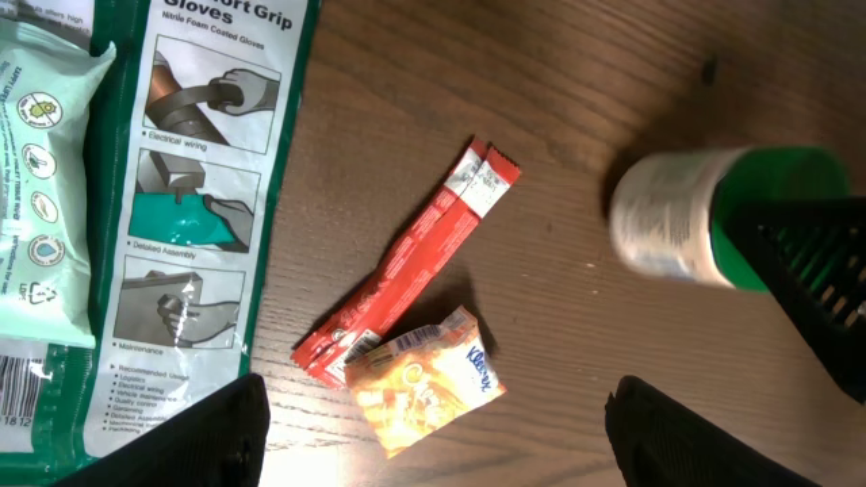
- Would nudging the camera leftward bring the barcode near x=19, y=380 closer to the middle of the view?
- yes
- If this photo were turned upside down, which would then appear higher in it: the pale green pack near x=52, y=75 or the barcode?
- the barcode
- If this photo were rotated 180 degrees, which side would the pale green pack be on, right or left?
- right
